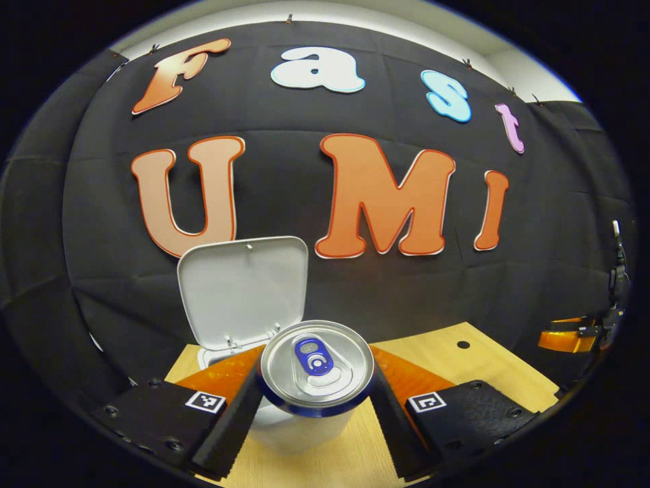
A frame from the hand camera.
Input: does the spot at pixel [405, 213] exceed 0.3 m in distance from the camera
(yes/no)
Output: Yes.
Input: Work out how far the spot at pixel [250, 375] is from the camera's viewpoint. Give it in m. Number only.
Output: 0.087
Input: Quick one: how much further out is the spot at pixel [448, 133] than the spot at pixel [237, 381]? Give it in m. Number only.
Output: 0.382
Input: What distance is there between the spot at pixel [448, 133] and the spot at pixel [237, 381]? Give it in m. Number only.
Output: 0.691
